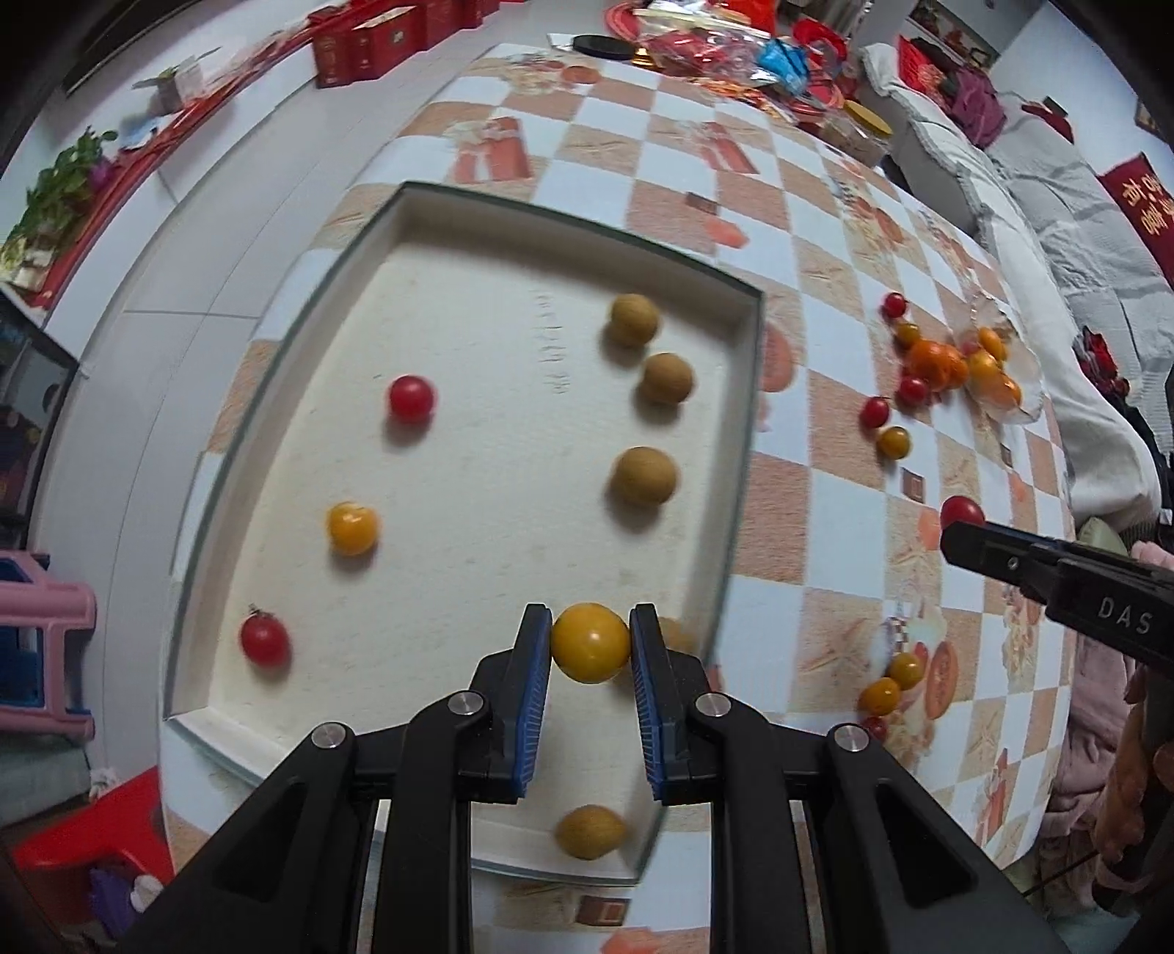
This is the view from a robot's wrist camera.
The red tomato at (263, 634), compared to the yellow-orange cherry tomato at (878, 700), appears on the left side in the image.
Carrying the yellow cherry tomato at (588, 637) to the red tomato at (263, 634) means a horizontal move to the left in the frame.
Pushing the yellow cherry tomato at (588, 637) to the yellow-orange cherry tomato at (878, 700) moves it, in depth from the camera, farther
